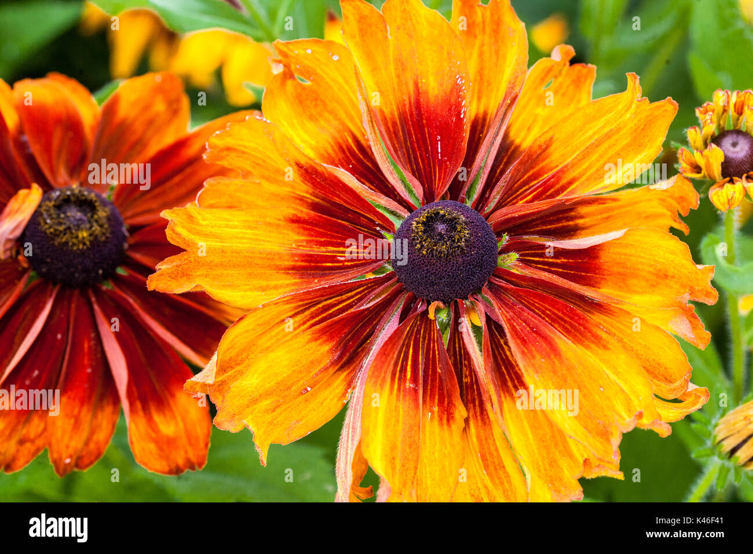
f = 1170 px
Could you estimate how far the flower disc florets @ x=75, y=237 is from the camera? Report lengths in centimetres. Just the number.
22.2
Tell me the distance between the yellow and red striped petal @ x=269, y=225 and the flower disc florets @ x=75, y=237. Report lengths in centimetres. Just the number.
4.6
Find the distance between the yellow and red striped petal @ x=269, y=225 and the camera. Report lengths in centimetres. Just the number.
19.6
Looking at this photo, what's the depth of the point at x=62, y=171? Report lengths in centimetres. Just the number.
23.7
